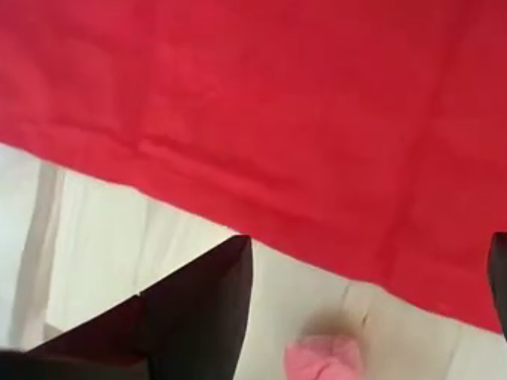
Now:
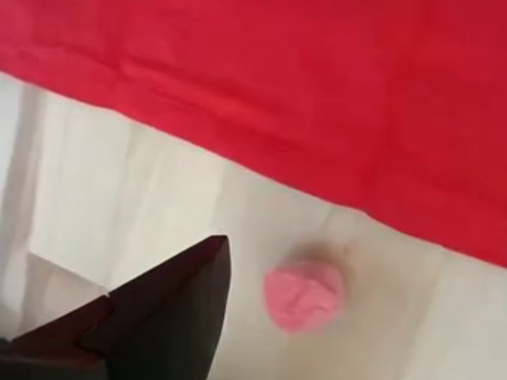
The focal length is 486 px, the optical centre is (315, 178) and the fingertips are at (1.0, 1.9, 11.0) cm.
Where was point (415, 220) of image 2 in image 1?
[430, 295]
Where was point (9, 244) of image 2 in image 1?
[25, 315]
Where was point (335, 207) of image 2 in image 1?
[351, 282]
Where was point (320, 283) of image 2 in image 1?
[340, 360]
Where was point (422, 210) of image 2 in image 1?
[438, 285]
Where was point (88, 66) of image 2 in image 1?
[106, 145]
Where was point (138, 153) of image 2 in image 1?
[155, 228]
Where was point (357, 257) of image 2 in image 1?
[375, 332]
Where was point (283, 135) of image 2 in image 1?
[297, 212]
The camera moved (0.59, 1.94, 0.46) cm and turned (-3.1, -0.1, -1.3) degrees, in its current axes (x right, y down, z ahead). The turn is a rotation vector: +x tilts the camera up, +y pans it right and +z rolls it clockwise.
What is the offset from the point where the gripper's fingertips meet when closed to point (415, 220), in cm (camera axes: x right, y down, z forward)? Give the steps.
Same point in image 1: (430, 295)
Lens distortion: small
Corrected for the turn = (430, 295) rotated by (3.1, 0.1, 1.3) degrees = (427, 270)
Disparity in y = 270 − 220 = 50 px
Pixels from centre = 270 − 178 = 92 px
Depth = (focal length × move down − pixels from centre × move ahead) / disparity = (486 × 1.94 − 92 × 0.46) / 50 = (942.84 − 42.32) / 50 = 900.52 / 50 = 18.0 cm
Right of the camera = (x − centre x) × depth / focal length = (415 − 315) × 18.0 / 486 = 3.7 cm
Down from the camera = (y − centre y) × depth / focal length = (220 − 178) × 18.0 / 486 = 1.6 cm
From the fingertips = (right, down, depth) − fingertips = (3.7, 1.6, 18.0) − (1.0, 1.9, 11.0) = (2.7, -0.3, 7.0) cm
Between the fingers? no
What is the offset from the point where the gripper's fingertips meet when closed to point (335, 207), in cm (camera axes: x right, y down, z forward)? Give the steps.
Same point in image 1: (351, 282)
Lens distortion: small
Corrected for the turn = (351, 282) rotated by (3.1, 0.1, 1.3) degrees = (349, 256)
Disparity in y = 256 − 207 = 49 px
Pixels from centre = 256 − 178 = 78 px
Depth = (focal length × move down − pixels from centre × move ahead) / disparity = (486 × 1.94 − 78 × 0.46) / 49 = (942.84 − 35.88) / 49 = 906.96 / 49 = 18.5 cm
Right of the camera = (x − centre x) × depth / focal length = (335 − 315) × 18.5 / 486 = 0.8 cm
Down from the camera = (y − centre y) × depth / focal length = (207 − 178) × 18.5 / 486 = 1.1 cm
From the fingertips = (right, down, depth) − fingertips = (0.8, 1.1, 18.5) − (1.0, 1.9, 11.0) = (-0.2, -0.8, 7.5) cm
Between the fingers? no
